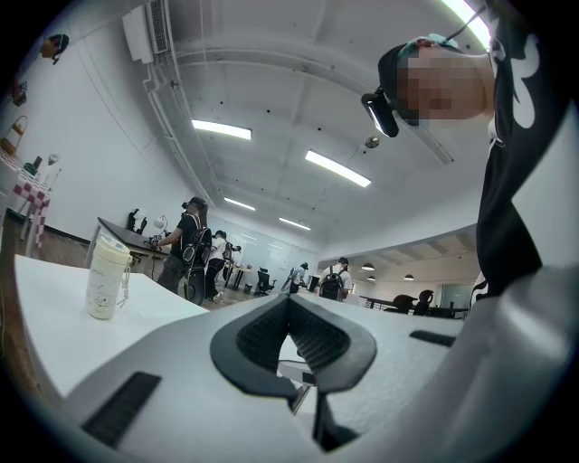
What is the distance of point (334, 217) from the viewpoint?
5309mm

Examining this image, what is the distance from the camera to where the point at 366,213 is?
3.761 metres

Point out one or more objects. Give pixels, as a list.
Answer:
- wall air conditioner [140,32]

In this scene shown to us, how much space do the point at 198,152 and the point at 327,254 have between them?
5.843 meters

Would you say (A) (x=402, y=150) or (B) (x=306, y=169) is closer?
(A) (x=402, y=150)

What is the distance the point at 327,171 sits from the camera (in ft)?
10.535

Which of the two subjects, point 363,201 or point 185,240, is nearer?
point 185,240

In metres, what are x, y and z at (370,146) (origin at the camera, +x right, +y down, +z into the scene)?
(1.061, -1.094, 1.464)

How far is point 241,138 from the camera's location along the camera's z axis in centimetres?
290.5

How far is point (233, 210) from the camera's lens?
5660 millimetres

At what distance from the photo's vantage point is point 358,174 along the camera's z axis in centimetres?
200.4

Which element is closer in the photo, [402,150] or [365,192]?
[402,150]

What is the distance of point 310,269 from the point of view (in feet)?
18.713

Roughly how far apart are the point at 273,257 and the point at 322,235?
2.406 m

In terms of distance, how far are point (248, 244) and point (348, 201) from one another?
4107 mm

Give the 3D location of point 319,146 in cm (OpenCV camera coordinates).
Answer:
(65.6, -178.8, 261.2)

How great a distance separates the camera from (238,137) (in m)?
2.890

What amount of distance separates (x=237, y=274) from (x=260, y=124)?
189.58 inches
